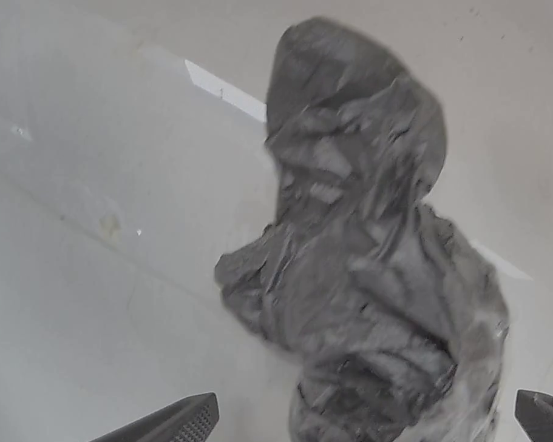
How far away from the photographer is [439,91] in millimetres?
147

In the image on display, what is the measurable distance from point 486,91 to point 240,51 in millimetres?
138

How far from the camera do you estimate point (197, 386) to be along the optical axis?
0.135 m

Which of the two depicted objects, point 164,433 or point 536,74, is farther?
point 536,74

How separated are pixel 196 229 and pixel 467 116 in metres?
0.151

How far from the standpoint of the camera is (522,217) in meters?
0.146

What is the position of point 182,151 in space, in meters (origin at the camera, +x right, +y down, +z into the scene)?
(-0.042, -0.031, 0.140)

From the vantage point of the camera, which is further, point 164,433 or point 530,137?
point 530,137

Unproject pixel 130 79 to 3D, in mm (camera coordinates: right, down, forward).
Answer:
(-71, -65, 140)

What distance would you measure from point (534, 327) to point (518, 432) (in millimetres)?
77

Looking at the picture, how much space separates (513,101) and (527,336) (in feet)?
0.489

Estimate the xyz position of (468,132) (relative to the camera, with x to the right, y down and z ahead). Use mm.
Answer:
(102, -51, 147)

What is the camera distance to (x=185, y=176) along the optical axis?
0.140 m

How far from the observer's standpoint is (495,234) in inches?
5.71

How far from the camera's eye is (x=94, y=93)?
139 mm

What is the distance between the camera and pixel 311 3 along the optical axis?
0.479 ft

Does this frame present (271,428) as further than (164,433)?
Yes

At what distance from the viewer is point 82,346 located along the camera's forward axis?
13.4 cm

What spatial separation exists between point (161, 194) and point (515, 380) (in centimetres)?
22.3

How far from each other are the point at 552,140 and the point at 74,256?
27.8 centimetres

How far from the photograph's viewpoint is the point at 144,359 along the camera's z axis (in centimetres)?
13.5
